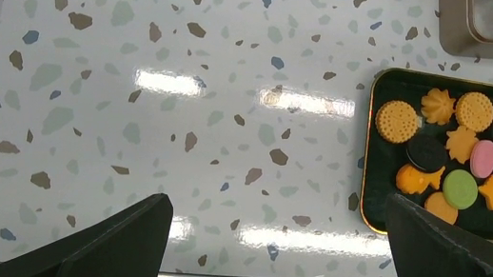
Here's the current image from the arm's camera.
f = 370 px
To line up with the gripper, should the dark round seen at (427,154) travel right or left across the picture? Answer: left
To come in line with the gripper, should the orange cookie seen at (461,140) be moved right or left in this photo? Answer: left
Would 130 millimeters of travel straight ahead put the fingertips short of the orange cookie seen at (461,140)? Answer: yes
